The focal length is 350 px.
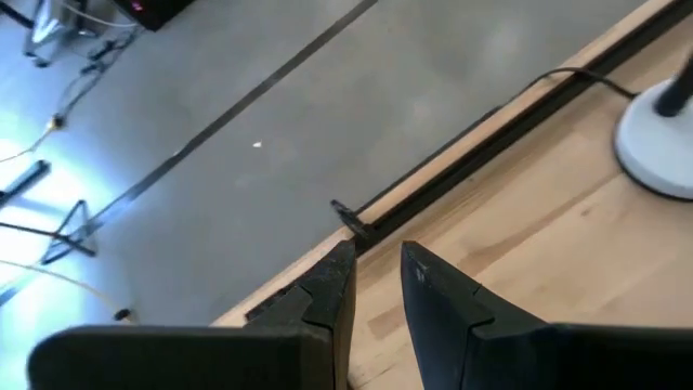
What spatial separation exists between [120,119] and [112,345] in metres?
2.681

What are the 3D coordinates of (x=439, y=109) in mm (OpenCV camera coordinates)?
(372, -363, 1446)

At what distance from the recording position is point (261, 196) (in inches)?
63.94

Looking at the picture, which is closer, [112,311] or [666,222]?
[666,222]

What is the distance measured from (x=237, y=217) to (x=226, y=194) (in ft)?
0.487

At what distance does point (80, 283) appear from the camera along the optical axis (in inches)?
73.21

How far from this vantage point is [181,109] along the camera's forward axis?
2046mm

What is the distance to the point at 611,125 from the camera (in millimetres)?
384

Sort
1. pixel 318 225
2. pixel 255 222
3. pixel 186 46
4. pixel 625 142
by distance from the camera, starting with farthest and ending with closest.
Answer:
1. pixel 186 46
2. pixel 255 222
3. pixel 318 225
4. pixel 625 142

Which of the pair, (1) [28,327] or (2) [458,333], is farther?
(1) [28,327]

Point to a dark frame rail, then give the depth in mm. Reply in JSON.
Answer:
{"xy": [475, 152], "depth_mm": 416}

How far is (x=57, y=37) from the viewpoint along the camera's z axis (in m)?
2.878

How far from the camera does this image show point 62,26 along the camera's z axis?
2.771m

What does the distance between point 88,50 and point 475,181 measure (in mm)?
3337

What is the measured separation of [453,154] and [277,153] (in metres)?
1.339

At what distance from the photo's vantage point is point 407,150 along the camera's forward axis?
1435 mm

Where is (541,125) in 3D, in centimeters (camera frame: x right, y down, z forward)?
(22.8, -8.6, 41.1)

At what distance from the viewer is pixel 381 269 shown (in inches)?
16.66
